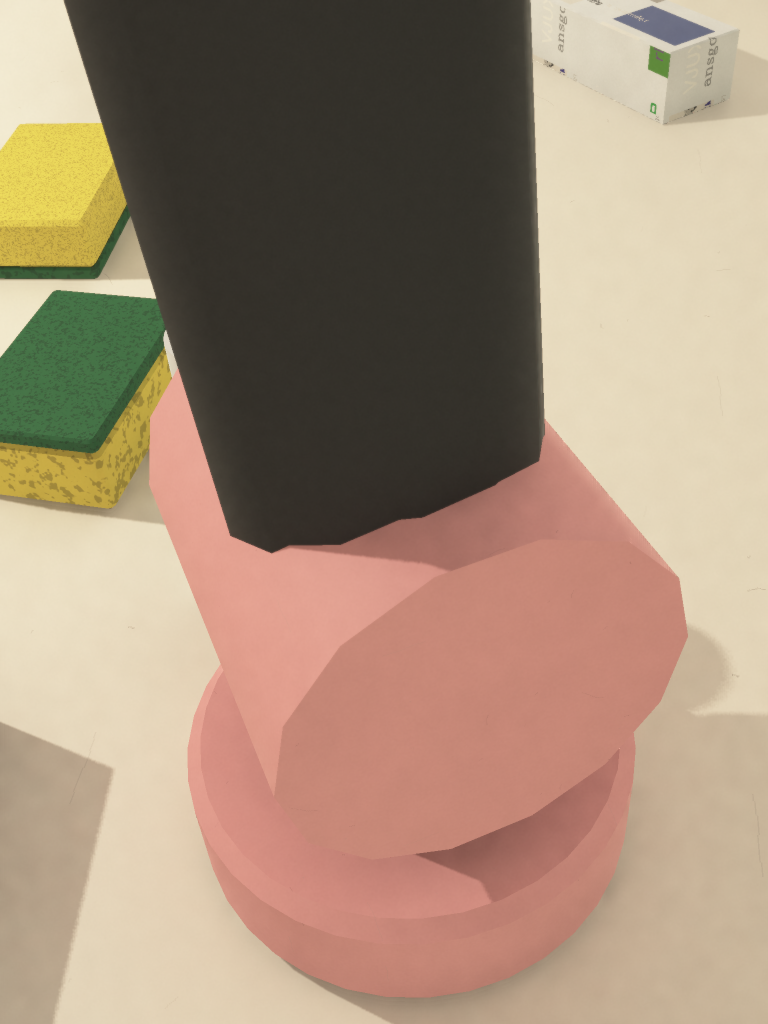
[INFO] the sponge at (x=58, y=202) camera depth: 52.2 centimetres
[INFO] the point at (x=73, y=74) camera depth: 69.9 centimetres
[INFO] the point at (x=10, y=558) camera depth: 40.0 centimetres
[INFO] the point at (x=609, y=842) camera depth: 27.5 centimetres
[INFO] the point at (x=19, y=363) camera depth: 42.7 centimetres
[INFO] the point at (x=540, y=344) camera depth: 21.3 centimetres
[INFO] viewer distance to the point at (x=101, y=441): 39.6 centimetres
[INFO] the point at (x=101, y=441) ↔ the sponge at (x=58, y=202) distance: 17.7 centimetres
